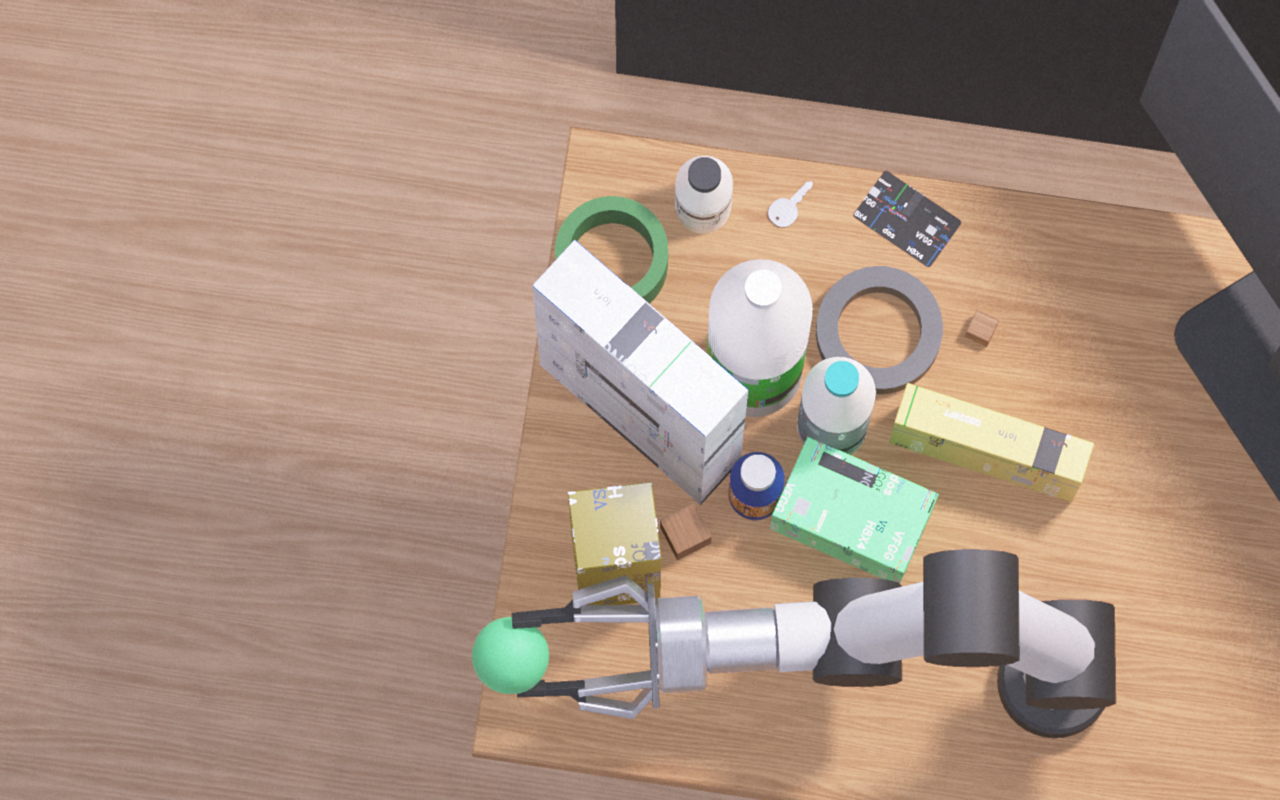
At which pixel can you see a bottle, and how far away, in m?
(756, 485), 3.803 m

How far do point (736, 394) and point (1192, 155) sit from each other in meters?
0.517

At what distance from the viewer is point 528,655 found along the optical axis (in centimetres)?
371.8

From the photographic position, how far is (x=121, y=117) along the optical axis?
16.118 ft

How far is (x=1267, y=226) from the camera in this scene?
3756 mm

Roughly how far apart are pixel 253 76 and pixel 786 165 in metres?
1.121

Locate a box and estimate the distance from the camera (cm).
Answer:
(853,511), 383.4 cm

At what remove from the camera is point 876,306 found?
3.943 metres

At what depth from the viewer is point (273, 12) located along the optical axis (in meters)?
4.940

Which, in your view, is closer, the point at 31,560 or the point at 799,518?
the point at 799,518

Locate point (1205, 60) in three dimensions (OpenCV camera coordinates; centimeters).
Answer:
(47.6, -28.6, 364.9)

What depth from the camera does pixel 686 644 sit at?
3717 mm

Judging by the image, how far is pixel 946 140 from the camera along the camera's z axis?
4907 mm

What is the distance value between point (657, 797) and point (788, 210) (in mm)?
1002

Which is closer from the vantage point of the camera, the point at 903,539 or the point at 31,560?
the point at 903,539

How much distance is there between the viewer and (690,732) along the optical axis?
385.9 cm

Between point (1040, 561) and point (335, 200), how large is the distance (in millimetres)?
1277

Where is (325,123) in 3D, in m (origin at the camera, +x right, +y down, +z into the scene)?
(-0.357, -0.314, 4.911)

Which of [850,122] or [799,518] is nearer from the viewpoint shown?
[799,518]
